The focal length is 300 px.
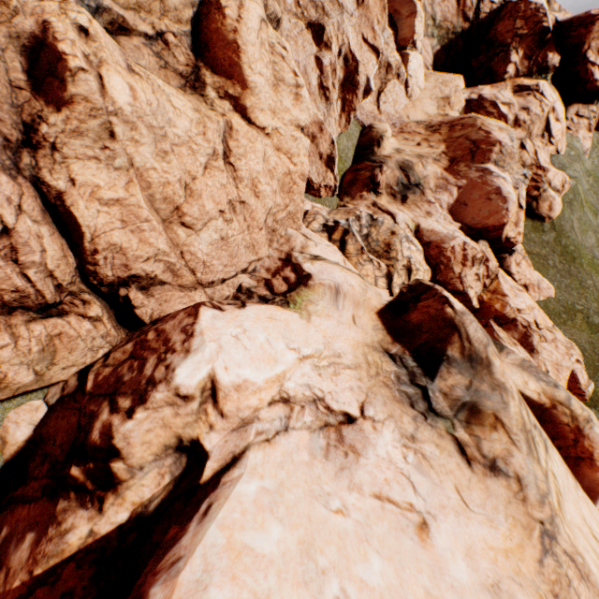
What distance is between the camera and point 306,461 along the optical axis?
516cm

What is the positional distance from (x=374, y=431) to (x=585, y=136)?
2439cm

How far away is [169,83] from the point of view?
6.77 metres

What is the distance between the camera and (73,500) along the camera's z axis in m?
4.12

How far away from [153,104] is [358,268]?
254 inches

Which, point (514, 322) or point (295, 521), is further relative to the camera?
point (514, 322)

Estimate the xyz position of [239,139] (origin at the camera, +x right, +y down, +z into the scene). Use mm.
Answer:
(-1439, -3805, 7141)

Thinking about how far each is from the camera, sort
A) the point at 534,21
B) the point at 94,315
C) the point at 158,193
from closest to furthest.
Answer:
the point at 94,315
the point at 158,193
the point at 534,21

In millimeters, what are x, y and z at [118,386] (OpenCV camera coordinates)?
(-2976, 1423, 4922)

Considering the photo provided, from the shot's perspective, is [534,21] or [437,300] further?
[534,21]

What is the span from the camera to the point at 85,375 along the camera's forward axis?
18.4 feet

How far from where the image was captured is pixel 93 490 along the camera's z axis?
418 centimetres

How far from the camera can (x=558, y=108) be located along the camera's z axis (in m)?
17.2

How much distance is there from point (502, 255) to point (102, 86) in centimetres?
1436

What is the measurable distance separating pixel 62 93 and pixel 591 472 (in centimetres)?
1450

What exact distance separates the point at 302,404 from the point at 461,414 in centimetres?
388

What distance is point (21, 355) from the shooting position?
5.13 meters

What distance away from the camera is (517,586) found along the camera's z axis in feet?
14.9

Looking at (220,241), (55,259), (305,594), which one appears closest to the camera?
(305,594)

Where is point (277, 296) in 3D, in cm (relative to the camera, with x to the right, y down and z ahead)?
(-55, -8, 750)

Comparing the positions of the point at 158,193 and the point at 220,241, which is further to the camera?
the point at 220,241

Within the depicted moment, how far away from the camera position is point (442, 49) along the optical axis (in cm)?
1962

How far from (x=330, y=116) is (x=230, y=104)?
5296mm
